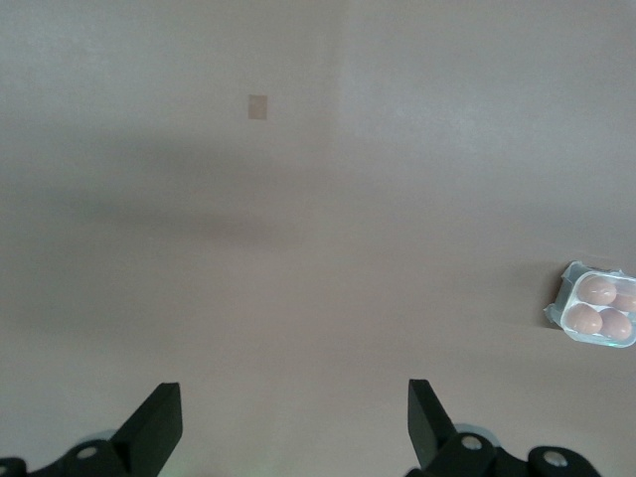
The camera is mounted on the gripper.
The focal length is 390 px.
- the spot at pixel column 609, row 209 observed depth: 21.5 inches.
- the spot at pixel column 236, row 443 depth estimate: 25.7 inches.
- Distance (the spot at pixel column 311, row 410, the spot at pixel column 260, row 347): 5.7 inches.
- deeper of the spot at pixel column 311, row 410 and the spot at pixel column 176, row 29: The spot at pixel column 311, row 410.
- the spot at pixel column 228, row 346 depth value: 23.5 inches.
